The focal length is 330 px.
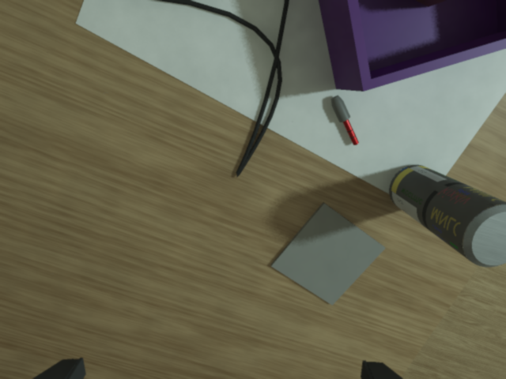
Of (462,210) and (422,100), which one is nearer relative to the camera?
(462,210)

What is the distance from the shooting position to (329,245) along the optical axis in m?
0.393

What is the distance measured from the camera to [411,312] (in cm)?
43.6

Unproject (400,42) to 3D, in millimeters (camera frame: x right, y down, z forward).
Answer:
(145, -144, 329)

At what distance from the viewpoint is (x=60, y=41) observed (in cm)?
31.3

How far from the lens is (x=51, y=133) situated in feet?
1.108

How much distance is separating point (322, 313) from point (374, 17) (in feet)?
1.123

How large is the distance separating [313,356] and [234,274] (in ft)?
0.547

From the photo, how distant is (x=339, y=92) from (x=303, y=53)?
0.177 ft

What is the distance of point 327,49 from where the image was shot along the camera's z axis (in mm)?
329

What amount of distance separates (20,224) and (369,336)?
445 mm

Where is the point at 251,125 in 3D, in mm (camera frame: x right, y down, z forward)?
(-2, -67, 348)

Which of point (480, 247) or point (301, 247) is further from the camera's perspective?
point (301, 247)

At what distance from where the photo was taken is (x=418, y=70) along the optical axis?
269 mm

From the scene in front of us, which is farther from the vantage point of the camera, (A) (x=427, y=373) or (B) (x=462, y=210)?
(A) (x=427, y=373)

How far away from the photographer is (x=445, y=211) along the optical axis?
0.918 feet

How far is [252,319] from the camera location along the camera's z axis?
0.423 meters
